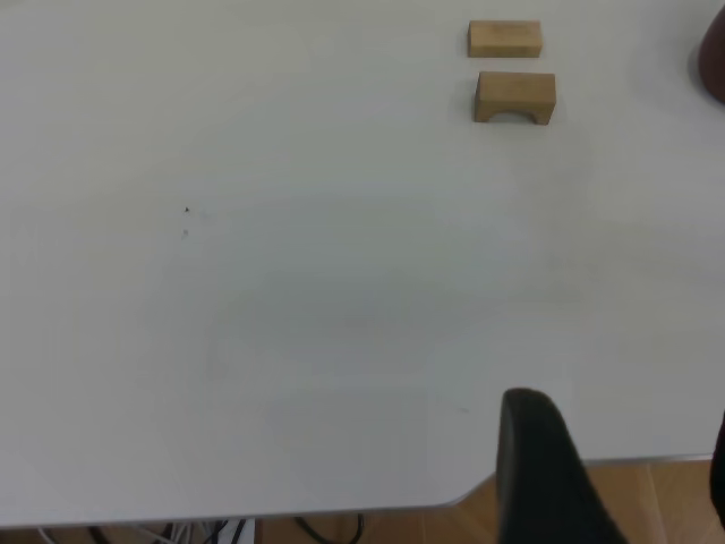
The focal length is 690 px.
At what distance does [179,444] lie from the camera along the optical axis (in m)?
0.481

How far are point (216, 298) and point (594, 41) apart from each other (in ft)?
1.369

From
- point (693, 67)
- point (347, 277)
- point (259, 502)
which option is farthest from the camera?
point (693, 67)

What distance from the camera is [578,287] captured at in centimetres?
53.1

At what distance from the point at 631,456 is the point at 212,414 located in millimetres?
289

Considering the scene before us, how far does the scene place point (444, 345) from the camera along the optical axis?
511 mm

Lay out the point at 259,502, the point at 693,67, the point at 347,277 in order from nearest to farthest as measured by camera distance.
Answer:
1. the point at 259,502
2. the point at 347,277
3. the point at 693,67

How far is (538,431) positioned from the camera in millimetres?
106

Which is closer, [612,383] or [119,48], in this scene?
[612,383]

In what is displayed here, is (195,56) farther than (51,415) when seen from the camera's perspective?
Yes

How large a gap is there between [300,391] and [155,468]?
0.109 m

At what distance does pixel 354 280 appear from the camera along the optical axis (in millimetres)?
537

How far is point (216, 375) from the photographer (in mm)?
503

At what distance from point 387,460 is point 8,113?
453 mm

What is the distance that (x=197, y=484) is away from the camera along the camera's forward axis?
0.468 m

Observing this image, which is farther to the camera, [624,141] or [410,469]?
[624,141]

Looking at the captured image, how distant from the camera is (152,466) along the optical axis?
1.556 ft

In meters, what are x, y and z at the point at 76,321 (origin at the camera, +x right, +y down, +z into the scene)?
(-0.221, 0.031, 0.525)

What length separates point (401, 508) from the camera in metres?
0.460

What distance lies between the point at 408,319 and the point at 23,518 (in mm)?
293

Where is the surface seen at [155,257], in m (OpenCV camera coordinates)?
(-0.169, -0.018, 0.550)

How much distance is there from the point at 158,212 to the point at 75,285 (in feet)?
0.280

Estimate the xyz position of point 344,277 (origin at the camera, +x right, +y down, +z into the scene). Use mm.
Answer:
(-20, -2, 539)
